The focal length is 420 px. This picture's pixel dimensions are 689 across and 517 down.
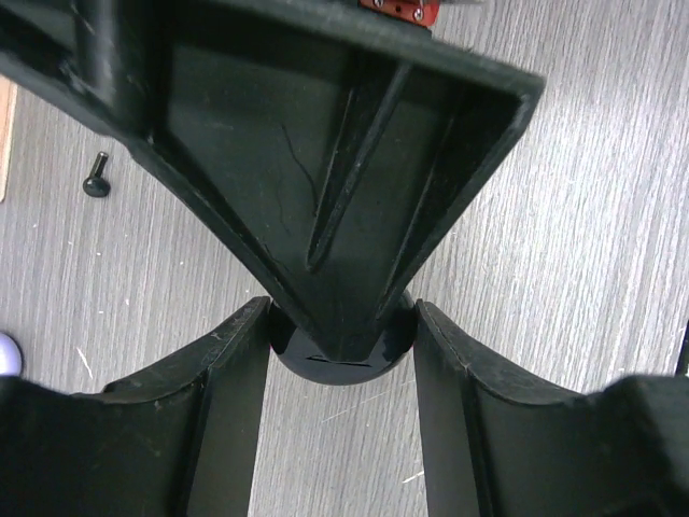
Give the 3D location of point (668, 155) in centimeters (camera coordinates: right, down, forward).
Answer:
(17.1, -5.5, 22.0)

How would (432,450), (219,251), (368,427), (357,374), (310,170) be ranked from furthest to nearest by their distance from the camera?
(219,251) > (368,427) > (357,374) > (432,450) > (310,170)

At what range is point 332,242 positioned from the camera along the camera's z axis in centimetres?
9.1

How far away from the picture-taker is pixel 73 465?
46 millimetres

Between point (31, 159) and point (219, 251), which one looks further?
point (31, 159)

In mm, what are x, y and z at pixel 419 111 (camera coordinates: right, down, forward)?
(14, -28, 80)

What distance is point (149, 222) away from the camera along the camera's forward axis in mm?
297

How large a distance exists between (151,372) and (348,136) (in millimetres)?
60

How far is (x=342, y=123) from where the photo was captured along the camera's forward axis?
78 mm

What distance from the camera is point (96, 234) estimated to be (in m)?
0.308

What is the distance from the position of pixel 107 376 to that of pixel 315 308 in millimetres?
279

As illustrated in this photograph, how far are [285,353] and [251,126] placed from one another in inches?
3.21

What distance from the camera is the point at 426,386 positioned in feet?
0.379

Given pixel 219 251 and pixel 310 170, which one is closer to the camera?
pixel 310 170

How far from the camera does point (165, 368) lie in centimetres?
8.4

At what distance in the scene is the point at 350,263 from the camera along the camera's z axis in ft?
0.314

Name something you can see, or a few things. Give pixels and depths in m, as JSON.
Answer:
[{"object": "woodgrain table", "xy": [560, 269], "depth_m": 0.234}]

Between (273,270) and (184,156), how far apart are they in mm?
30
